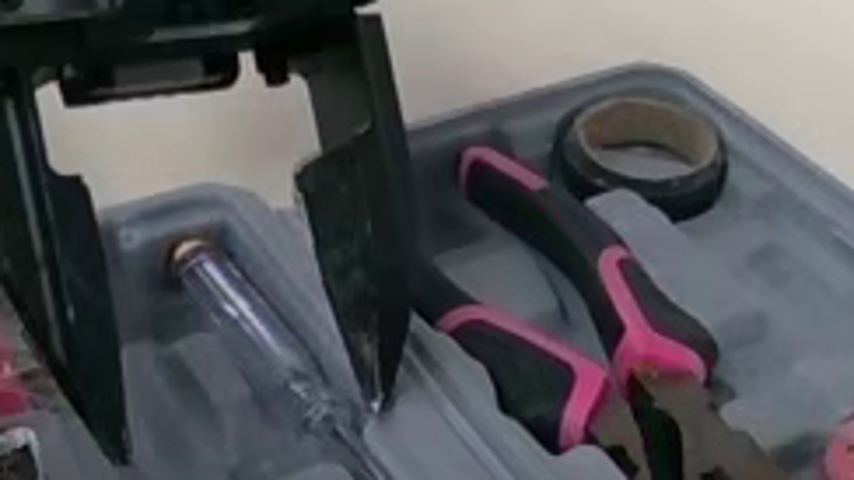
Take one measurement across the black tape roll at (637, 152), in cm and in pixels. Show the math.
True span ≈ 4.3 cm
Edge pixels: (558, 134), (725, 172)
Span in pixels = √((725 − 558)² + (172 − 134)²) = 171 px
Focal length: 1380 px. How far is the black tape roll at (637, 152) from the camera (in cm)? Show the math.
Depth = focal length × true span ÷ span in pixels = 1380 × 4.3 ÷ 171 = 34.7 cm
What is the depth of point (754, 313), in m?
0.302
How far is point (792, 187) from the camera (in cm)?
34.0
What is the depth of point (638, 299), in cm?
29.5
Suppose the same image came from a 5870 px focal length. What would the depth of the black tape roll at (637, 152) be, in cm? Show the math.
Depth = focal length × true span ÷ span in pixels = 5870 × 4.3 ÷ 171 = 147.6 cm
